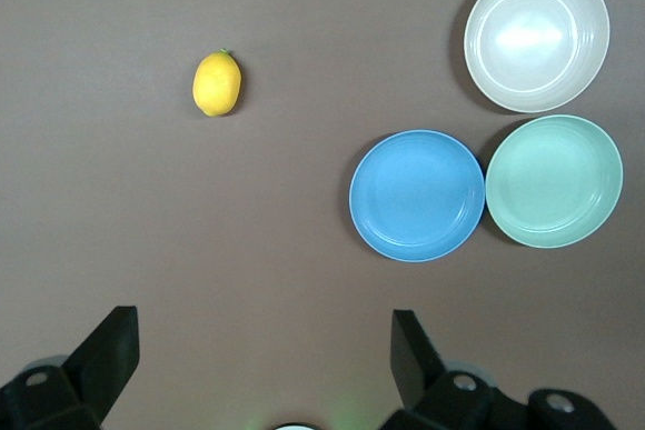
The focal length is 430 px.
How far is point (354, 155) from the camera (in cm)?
64.2
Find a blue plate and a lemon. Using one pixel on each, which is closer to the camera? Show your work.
Blue plate: pixel (416, 197), depth ≈ 64.4 cm
Lemon: pixel (216, 85), depth ≈ 57.2 cm
Comparison: 57.2 < 64.4
Answer: lemon
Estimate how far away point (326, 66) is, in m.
0.621
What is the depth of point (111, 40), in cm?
62.0
